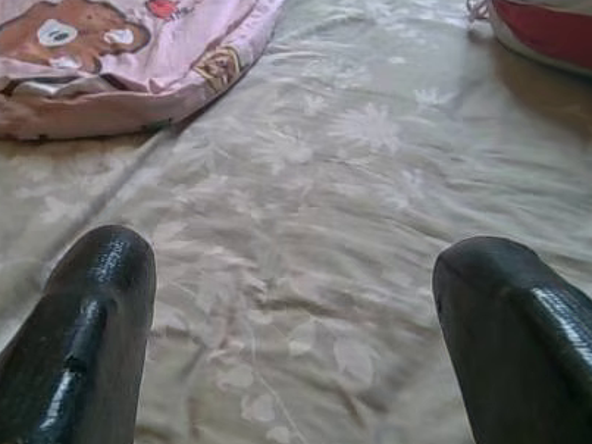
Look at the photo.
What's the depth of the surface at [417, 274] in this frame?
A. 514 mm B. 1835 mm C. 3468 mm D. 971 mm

A. 514 mm

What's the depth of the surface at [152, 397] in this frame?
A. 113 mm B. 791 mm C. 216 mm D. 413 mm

D. 413 mm

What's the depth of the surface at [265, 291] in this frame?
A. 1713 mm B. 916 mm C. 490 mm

C. 490 mm

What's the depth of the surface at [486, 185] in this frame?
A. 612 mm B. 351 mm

A. 612 mm

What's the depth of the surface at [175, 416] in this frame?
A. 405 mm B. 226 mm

A. 405 mm

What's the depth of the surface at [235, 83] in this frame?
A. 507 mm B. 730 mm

B. 730 mm

